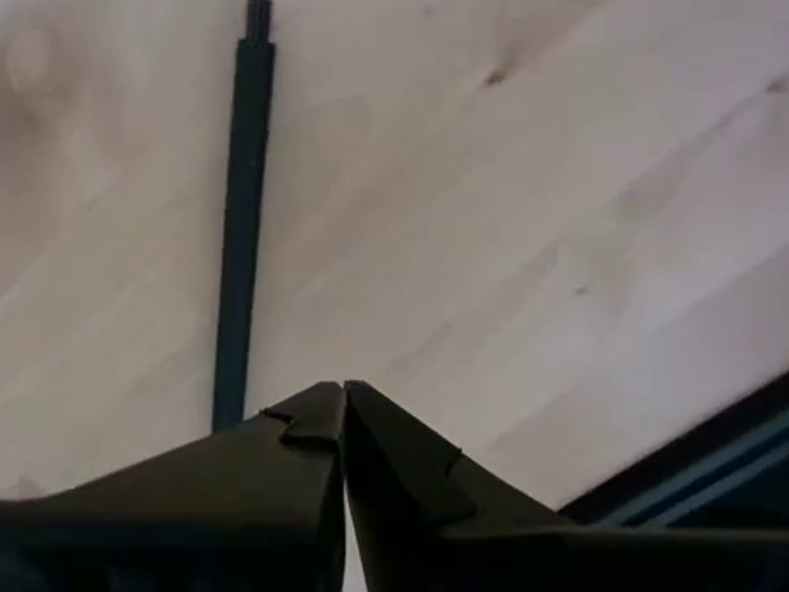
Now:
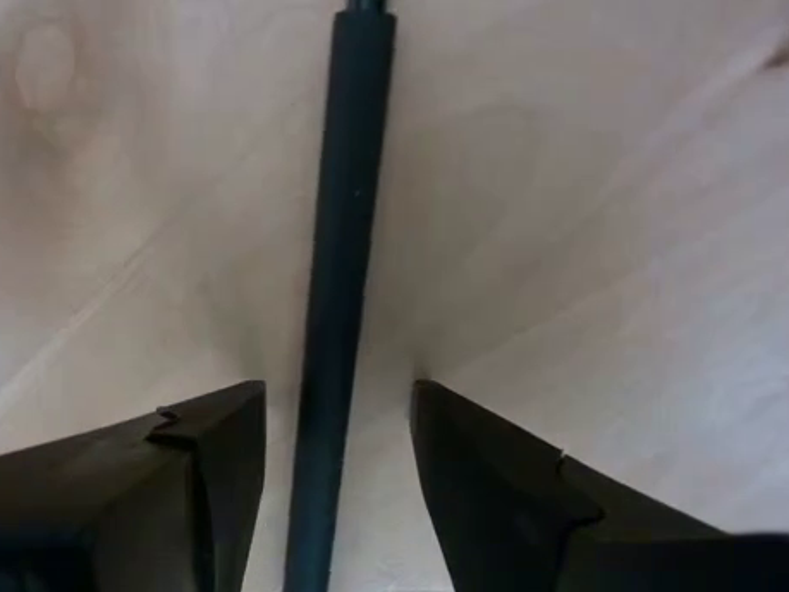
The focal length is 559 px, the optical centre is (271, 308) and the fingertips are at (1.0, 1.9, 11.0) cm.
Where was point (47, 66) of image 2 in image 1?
[31, 58]
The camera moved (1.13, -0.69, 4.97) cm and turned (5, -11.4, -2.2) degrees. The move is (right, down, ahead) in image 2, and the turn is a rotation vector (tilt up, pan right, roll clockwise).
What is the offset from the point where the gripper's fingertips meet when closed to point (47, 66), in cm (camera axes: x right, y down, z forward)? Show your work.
Match in image 1: (31, 58)
Lens distortion: small
Corrected for the turn = (31, 58) rotated by (-5, 11.4, 2.2) degrees = (167, 121)
Shift in x = 167 - 47 = 120 px
Pixels from centre = 167 - 271 = -104 px
Depth = (focal length * move right - pixels from centre * move ahead) / shift = (559 * 1.13 - (-104) * 4.97) / 120 = (631.67 - (-516.88)) / 120 = 1148.55 / 120 = 9.6 cm
Right of the camera = (x - centre x) * depth / focal length = (47 - 271) * 9.6 / 559 = -3.8 cm
Down from the camera = (y - centre y) * depth / focal length = (66 - 308) * 9.6 / 559 = -4.2 cm
Offset = (right, down, depth) - fingertips = (-3.8, -4.2, 9.6) - (1.0, 1.9, 11.0) = (-4.8, -6.1, -1.4) cm
Between the fingers? no
